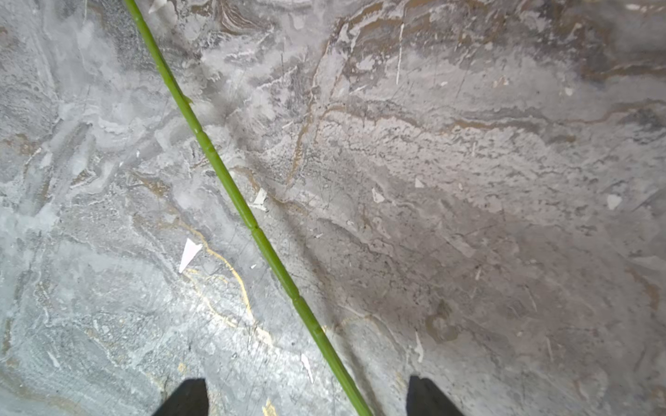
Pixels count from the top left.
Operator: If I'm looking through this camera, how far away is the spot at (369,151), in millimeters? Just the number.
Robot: 154
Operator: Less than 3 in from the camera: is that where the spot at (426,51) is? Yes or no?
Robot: no
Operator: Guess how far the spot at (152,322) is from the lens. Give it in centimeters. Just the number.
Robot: 16.8
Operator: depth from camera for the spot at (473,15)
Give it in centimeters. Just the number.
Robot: 14.9
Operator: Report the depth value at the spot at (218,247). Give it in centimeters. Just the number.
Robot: 16.3
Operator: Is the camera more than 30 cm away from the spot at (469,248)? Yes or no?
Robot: no
